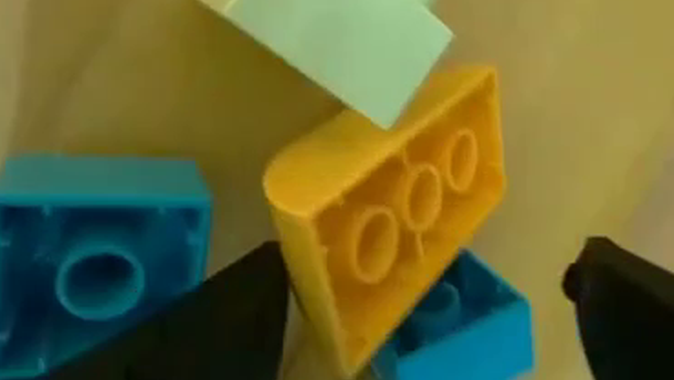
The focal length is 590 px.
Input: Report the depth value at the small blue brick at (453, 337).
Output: 11.5 centimetres, roughly.
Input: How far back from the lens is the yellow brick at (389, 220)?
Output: About 9.7 centimetres.
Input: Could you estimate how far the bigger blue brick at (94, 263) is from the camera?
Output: 9.9 centimetres from the camera.
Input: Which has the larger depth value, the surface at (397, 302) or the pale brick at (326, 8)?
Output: The surface at (397, 302) is the farther one.
